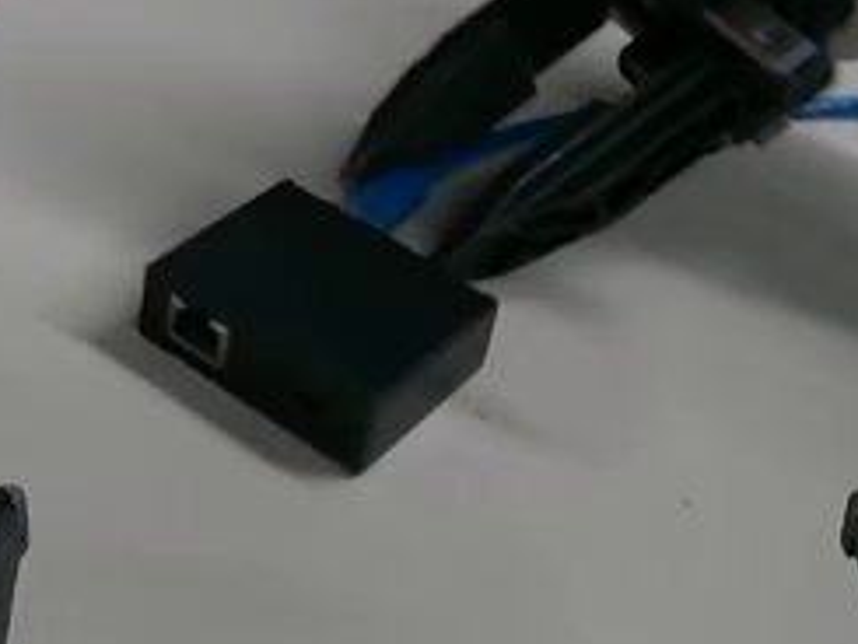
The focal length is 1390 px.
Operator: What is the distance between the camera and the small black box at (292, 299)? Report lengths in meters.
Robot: 0.26 m.
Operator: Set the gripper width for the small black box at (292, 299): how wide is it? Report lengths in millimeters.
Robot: 56 mm.
